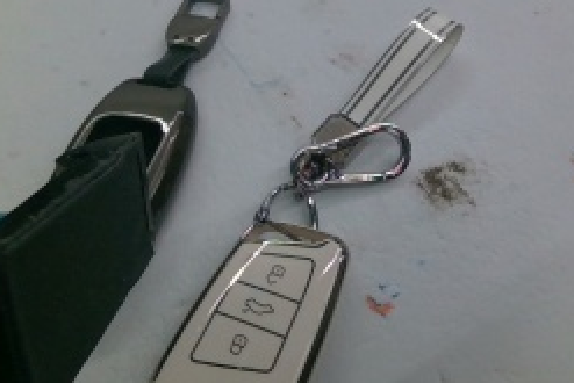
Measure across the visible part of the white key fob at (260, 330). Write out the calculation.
Real size ≈ 3.5 cm
Edge pixels: (199, 300), (313, 357)
Size in pixels = √((313 - 199)² + (357 - 300)²) = 127 px
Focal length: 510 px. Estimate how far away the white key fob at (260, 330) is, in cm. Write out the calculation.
Distance = focal length · real size / size in pixels = 510 · 3.5 / 127 = 14.1 cm
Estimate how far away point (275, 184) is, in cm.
18.7
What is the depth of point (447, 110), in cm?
21.3
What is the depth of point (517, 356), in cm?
15.5
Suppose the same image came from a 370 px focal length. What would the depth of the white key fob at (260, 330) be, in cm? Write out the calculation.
Distance = focal length · real size / size in pixels = 370 · 3.5 / 127 = 10.2 cm
